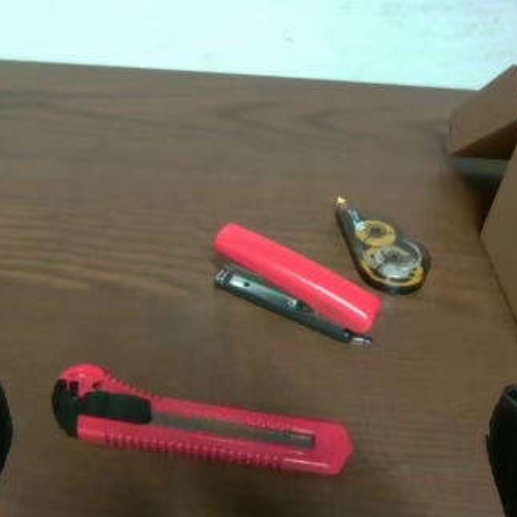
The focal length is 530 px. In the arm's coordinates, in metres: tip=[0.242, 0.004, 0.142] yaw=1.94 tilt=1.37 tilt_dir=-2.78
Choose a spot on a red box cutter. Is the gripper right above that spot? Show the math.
Red box cutter: pixel (108, 413)
Going straight down, the gripper lands: below the image
Offset right in the image ≈ -0.058 m
Offset up in the image ≈ 0.087 m
Image right, in the arm's axes = (cos(yaw), sin(yaw)) = (cos(1.94), sin(1.94)) = (-0.361, 0.933)
Image up, in the arm's axes = (-sin(yaw), cos(yaw)) = (-0.933, -0.361)
Move = offset right × image right + offset up × image up = -0.058 × (-0.361, 0.933) + 0.087 × (-0.933, -0.361) = (-0.060, -0.086) m
Target = tip + move = (0.242, 0.004) + (-0.060, -0.086) = (0.182, -0.082) m
Length of the move = √((-0.060)² + (-0.086)²) = 0.105 m
Lined up (within 0.02 m)? 0.105 ≥ 0.02, so no
